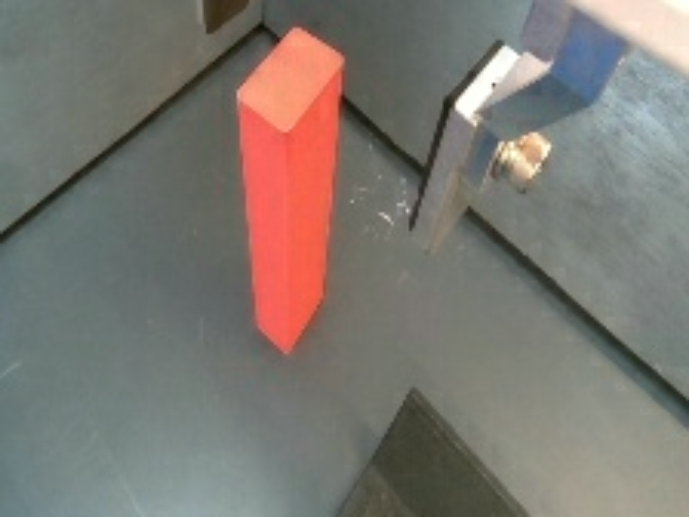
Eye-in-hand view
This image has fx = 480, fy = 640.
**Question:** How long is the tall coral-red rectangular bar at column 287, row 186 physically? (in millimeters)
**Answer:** ~150 mm

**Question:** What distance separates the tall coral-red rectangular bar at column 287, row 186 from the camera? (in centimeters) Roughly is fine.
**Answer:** ~20 cm

